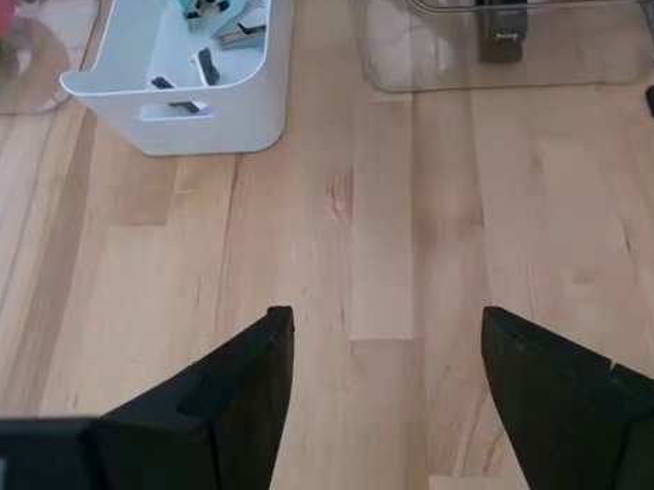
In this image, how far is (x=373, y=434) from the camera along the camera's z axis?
0.272 m

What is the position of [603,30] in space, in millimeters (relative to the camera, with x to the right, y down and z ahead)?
(186, -144, 297)

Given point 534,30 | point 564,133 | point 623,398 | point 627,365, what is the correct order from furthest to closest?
point 564,133 → point 534,30 → point 627,365 → point 623,398

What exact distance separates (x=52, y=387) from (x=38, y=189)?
161mm

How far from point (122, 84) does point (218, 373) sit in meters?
0.351

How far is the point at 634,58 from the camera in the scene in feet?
1.053

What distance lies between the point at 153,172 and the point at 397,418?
0.259 metres

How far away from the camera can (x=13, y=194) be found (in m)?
0.377

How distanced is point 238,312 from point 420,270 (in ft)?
0.415

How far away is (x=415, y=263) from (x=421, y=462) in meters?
0.124

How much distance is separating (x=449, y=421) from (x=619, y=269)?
150 mm

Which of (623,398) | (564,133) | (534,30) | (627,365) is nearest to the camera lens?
(623,398)

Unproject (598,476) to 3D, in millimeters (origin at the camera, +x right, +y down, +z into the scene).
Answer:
(39, 34, 63)

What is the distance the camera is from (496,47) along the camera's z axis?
31.3 centimetres

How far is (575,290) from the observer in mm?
288

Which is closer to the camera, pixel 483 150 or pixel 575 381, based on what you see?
pixel 575 381

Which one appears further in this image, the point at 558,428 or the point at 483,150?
the point at 483,150

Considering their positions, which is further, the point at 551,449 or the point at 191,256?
the point at 191,256

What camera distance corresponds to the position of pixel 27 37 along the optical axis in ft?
1.465

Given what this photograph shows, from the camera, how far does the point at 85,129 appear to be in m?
0.394

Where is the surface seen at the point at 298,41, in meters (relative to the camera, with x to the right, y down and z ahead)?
(-0.024, -0.177, 0.401)

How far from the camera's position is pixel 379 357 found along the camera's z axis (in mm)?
289

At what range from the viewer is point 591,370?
0.230 feet
